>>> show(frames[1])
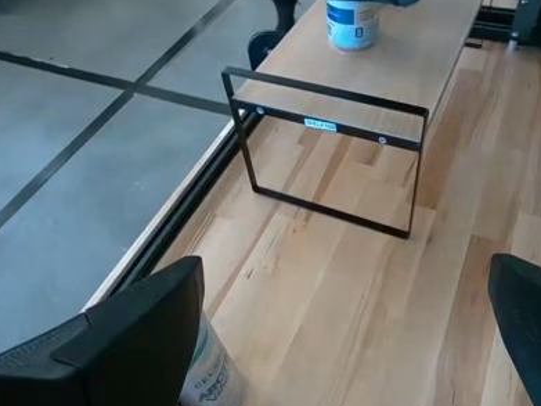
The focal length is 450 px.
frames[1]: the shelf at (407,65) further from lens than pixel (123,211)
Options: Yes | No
No
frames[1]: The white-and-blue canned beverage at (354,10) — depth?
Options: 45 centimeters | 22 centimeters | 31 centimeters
45 centimeters
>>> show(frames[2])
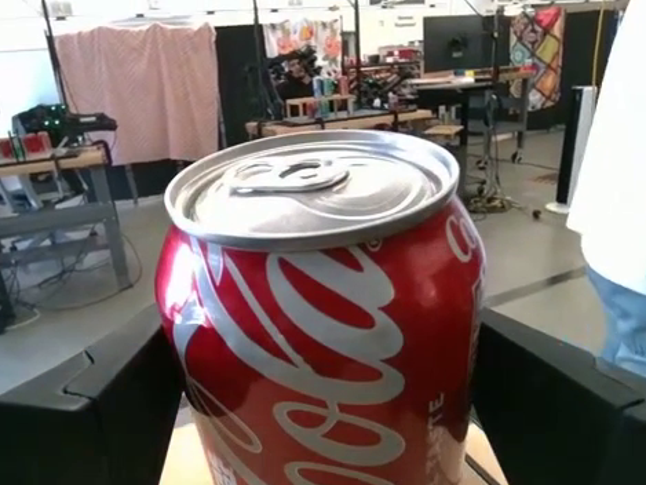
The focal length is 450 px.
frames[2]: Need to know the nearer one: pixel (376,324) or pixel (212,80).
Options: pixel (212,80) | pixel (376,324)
pixel (376,324)
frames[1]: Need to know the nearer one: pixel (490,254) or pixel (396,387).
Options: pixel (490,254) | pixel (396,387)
pixel (396,387)
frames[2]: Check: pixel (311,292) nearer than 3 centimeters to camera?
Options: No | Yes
No
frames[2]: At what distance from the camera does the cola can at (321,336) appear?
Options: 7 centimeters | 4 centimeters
7 centimeters
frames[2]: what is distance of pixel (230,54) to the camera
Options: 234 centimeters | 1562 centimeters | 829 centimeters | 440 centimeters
440 centimeters
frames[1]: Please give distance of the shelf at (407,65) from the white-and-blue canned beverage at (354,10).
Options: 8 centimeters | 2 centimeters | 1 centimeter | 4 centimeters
8 centimeters
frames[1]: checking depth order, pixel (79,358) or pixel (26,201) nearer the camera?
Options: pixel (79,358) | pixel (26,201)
pixel (79,358)
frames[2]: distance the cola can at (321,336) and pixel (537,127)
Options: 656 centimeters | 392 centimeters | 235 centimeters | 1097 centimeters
656 centimeters
